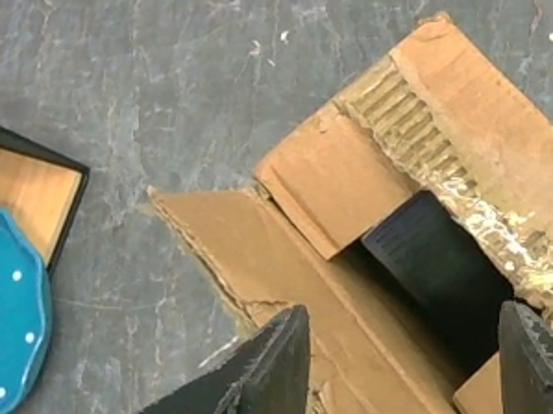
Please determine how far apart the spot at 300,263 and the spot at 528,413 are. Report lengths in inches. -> 7 in
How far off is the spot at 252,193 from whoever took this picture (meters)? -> 0.30 m
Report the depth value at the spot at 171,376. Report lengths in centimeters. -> 54 cm
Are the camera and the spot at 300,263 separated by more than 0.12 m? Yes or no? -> yes
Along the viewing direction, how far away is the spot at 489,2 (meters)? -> 0.51 m
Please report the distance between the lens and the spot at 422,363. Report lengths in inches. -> 11 in
